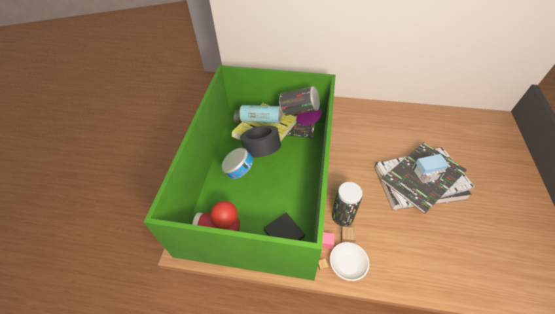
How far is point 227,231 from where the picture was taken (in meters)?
0.660

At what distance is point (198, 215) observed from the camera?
0.859m

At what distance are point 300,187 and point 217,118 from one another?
0.377 meters

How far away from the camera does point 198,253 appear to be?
785 mm

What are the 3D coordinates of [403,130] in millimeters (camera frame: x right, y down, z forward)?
(472, -99, 1132)

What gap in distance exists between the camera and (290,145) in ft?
3.593

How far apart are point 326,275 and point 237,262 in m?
0.241

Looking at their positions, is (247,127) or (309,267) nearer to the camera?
(309,267)

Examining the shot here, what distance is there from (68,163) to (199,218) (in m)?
1.515

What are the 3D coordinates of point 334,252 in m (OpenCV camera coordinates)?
(0.157, 0.263, 0.828)

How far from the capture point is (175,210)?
2.648 ft

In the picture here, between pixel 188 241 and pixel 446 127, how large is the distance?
99.2 cm

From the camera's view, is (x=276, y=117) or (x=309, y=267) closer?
(x=309, y=267)

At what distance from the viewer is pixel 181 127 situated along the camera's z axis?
2059mm

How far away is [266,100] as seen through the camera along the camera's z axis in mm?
1121

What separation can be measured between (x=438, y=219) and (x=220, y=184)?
0.684m

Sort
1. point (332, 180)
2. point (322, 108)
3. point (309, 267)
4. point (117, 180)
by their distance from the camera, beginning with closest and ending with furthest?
point (309, 267) < point (332, 180) < point (322, 108) < point (117, 180)

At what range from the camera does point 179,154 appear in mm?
800

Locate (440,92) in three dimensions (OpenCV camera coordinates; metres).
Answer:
(0.628, -0.249, 1.167)

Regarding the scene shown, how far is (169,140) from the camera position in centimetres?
199.0

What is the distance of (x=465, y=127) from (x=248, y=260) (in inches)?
37.06

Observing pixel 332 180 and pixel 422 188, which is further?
pixel 332 180

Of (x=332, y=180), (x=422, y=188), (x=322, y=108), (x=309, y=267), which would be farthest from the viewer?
(x=322, y=108)
